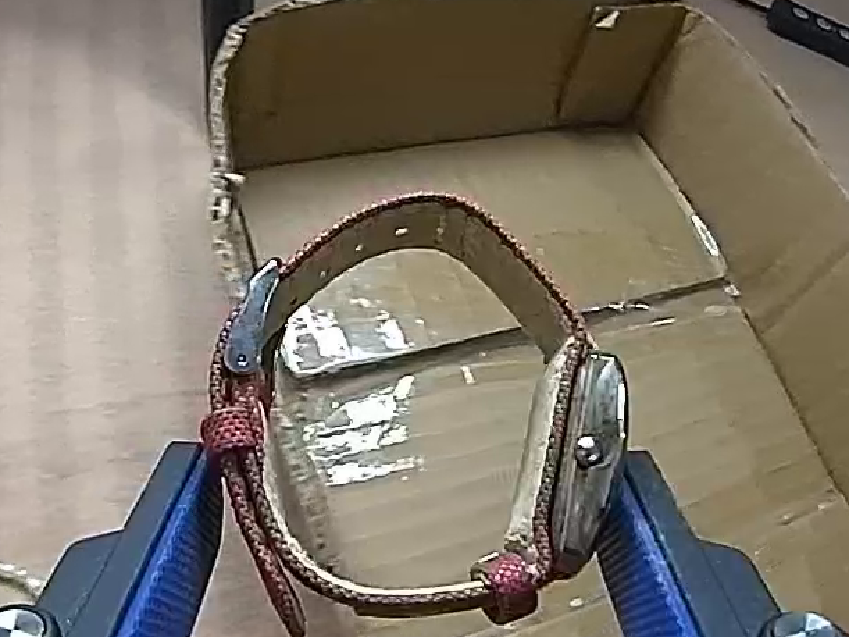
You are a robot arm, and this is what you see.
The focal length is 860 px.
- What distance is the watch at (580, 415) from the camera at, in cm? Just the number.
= 10.9
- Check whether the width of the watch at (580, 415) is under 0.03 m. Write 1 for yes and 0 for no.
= 0
